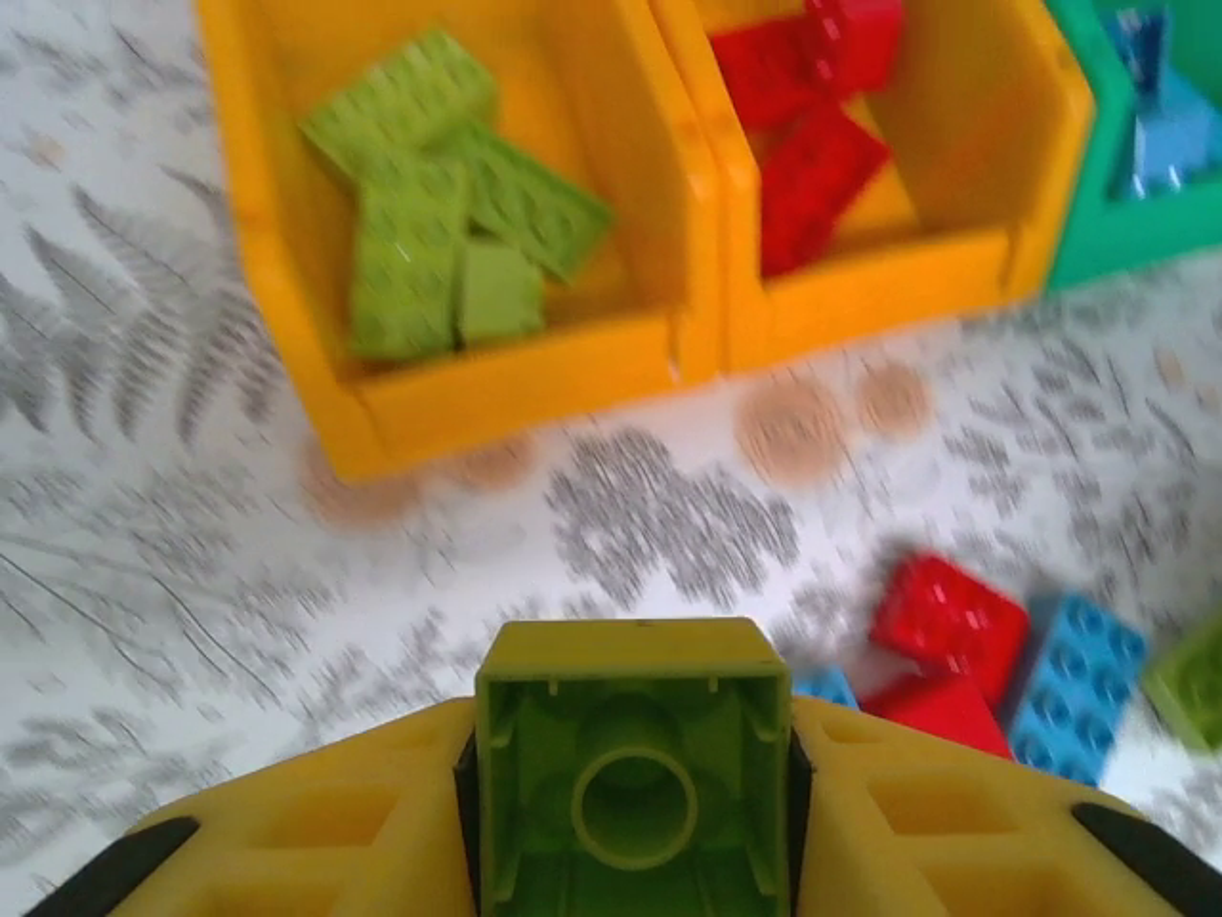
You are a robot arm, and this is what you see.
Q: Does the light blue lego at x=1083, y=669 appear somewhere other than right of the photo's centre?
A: no
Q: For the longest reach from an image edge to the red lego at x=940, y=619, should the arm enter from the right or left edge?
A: left
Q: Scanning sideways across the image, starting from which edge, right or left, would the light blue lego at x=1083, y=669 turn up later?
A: left
